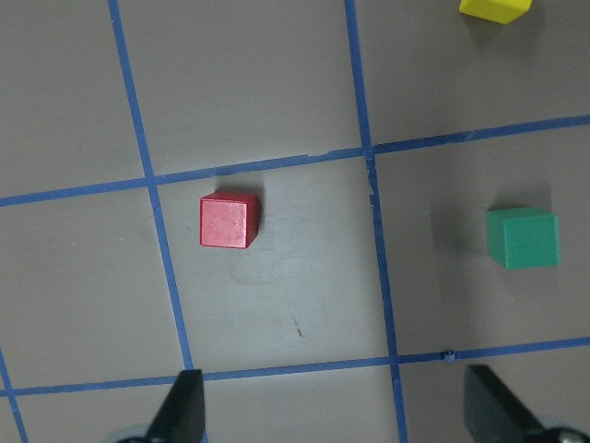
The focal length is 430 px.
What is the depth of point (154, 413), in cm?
52.7
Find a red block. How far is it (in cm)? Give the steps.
Pixel: (230, 216)
Endpoints: (200, 218), (258, 222)
Size in the image = sqrt((258 - 200)^2 + (222 - 218)^2) = 58 px
Physical size: about 6.1 cm
Distance from the camera = focal length * physical size / size in the image = 430 * 6.1 / 58 = 45.2 cm
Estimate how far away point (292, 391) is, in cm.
50.6
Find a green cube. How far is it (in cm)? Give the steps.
Pixel: (523, 234)
Endpoints: (522, 208), (524, 267)
Size in the image = sqrt((524 - 522)^2 + (267 - 208)^2) = 59 px
Physical size: about 5.9 cm
Distance from the camera = focal length * physical size / size in the image = 430 * 5.9 / 59 = 43.0 cm
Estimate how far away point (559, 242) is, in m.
0.447
